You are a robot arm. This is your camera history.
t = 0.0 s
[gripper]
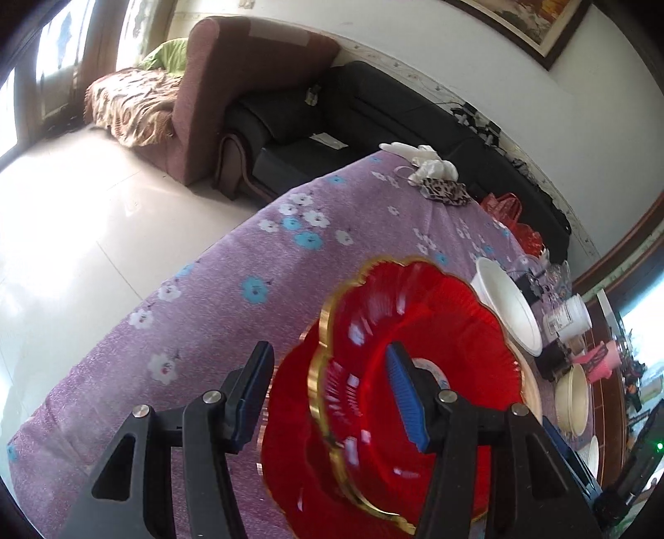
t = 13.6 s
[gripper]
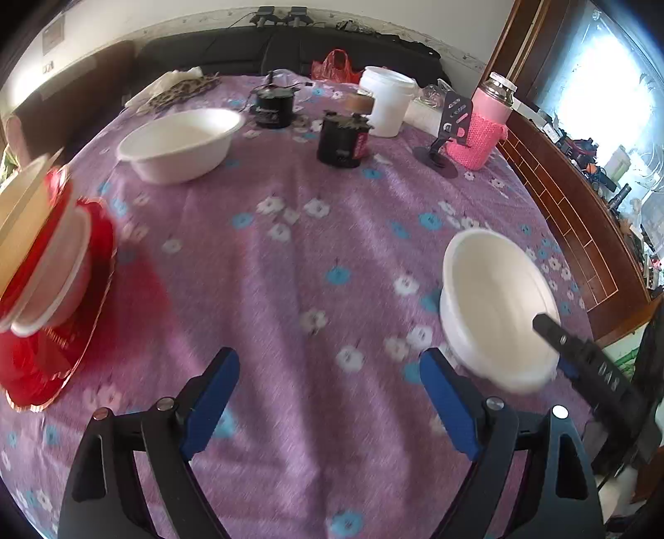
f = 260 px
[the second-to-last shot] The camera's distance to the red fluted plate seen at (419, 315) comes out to 0.152 metres.
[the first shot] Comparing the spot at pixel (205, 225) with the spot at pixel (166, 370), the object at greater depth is the spot at pixel (205, 225).
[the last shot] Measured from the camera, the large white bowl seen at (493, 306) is 0.225 metres away.
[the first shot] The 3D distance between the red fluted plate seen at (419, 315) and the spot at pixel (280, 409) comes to 0.099 metres.
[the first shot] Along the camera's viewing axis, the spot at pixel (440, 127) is 1.095 metres out.
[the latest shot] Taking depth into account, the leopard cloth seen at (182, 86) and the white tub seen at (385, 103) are 0.405 metres apart.
